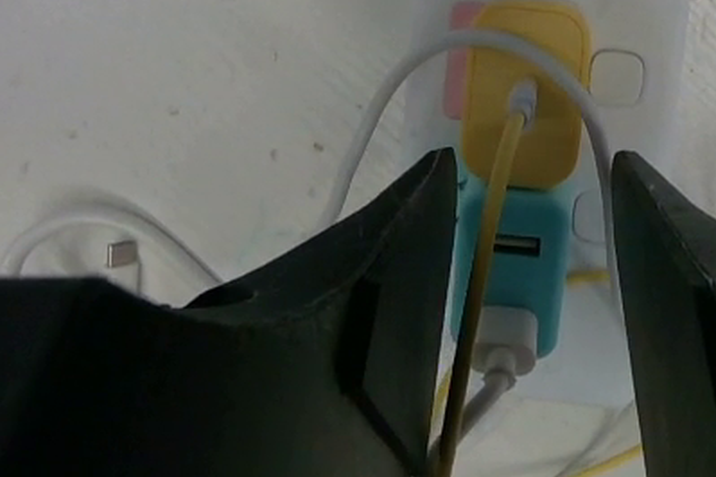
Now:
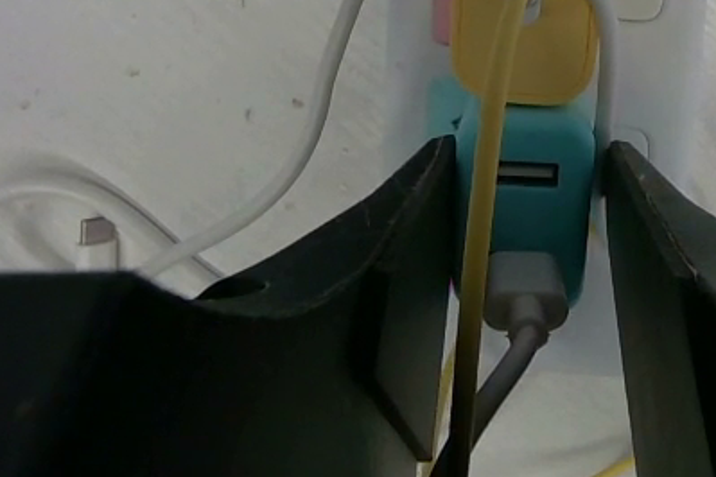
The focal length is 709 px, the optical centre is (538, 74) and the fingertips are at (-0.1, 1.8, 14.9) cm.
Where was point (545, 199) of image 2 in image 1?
[529, 265]
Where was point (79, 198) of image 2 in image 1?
[119, 227]
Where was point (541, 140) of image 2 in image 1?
[529, 217]
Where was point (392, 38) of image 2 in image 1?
[409, 107]
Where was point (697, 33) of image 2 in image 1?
[669, 116]
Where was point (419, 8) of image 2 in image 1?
[433, 84]
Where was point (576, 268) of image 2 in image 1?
[551, 324]
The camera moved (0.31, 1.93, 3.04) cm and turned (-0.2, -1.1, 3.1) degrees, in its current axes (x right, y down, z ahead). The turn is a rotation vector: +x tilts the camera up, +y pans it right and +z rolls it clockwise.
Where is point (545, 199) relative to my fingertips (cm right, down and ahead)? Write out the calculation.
Same point in image 1: (529, 265)
Lens distortion: small
Corrected for the turn = (529, 265) rotated by (0.2, 1.1, -3.1) degrees = (553, 262)
Parallax in y = 262 − 199 = 63 px
Pixels from centre = 262 − 74 = 188 px
Depth = (focal length × move down − pixels from centre × move ahead) / parallax = (709 × 1.93 − 188 × 3.04) / 63 = (1368.37 − 571.52) / 63 = 796.85 / 63 = 12.6 cm
Right of the camera = (x − centre x) × depth / focal length = (545 − 538) × 12.6 / 709 = 0.1 cm
Down from the camera = (y − centre y) × depth / focal length = (199 − 74) × 12.6 / 709 = 2.2 cm
Offset = (right, down, depth) − fingertips = (0.1, 2.2, 12.6) − (-0.1, 1.8, 14.9) = (0.2, 0.4, -2.3) cm
Between the fingers? maybe
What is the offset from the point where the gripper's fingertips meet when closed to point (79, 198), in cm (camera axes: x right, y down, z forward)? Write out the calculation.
Same point in image 1: (119, 227)
Lens distortion: small
Corrected for the turn = (119, 227) rotated by (0.2, 1.1, -3.1) degrees = (146, 245)
Parallax in x = 146 − 79 = 67 px
Pixels from centre = 146 − 538 = -392 px
Depth = (focal length × move right − pixels from centre × move ahead) / parallax = (709 × 0.31 − (-392) × 3.04) / 67 = (219.79 − (-1191.68)) / 67 = 1411.47 / 67 = 21.1 cm
Right of the camera ≈ -13.9 cm
Down from the camera ≈ 3.7 cm
Offset = (right, down, depth) − fingertips = (-13.9, 3.7, 21.1) − (-0.1, 1.8, 14.9) = (-13.8, 1.9, 6.2) cm
Between the fingers? no
